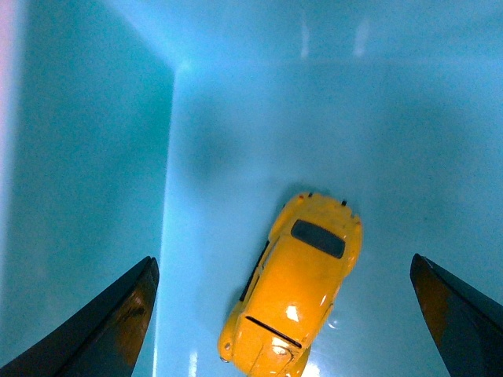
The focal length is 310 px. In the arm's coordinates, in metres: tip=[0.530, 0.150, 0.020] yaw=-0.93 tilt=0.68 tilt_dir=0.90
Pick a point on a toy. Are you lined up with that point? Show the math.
Toy: pixel (280, 313)
Where the gripper would land, going straight down: (288, 251)
Offset right in the image: about -0.003 m
Offset up in the image: about -0.028 m
Image right, in the arm's axes = (cos(yaw), sin(yaw)) = (cos(-0.93), sin(-0.93)) = (0.598, -0.802)
Image up, in the arm's axes = (-sin(yaw), cos(yaw)) = (0.802, 0.598)
Move = offset right * image right + offset up * image up = -0.003 * (0.598, -0.802) + (-0.028) * (0.802, 0.598) = (-0.024, -0.014) m
Target = tip + move = (0.530, 0.150) + (-0.024, -0.014) = (0.506, 0.136) m
Length of the move = sqrt((-0.024)^2 + (-0.014)^2) = 0.028 m
Lined up (within 0.02 m)? 0.028 >= 0.02, so no
